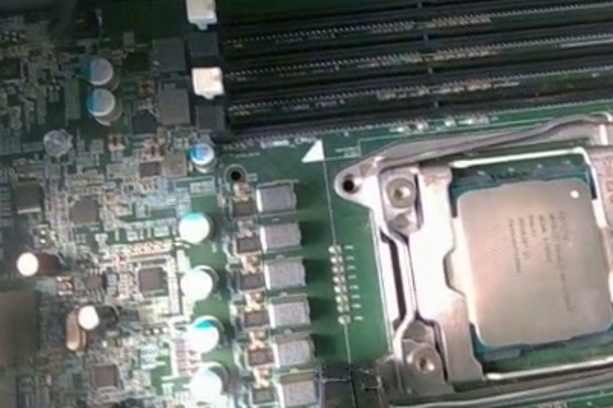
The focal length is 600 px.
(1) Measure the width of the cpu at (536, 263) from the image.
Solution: 4 centimetres
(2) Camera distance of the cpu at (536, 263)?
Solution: 16 centimetres
